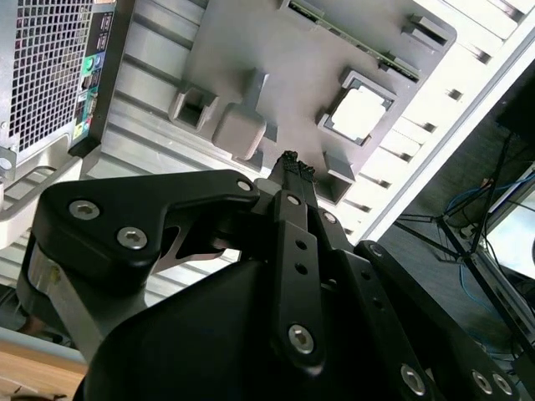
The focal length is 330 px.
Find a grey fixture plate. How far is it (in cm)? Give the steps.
Position in the image: (244, 35)
Opposite edges: (203, 20), (401, 113)
Apparent span = √((401 - 203)² + (113 - 20)²) = 219 px
Real span ≈ 21.7 cm
Distance = focal length · real span / apparent span = 330 · 21.7 / 219 = 32.7 cm
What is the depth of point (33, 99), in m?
0.233
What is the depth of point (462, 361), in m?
0.081
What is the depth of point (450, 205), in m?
1.378
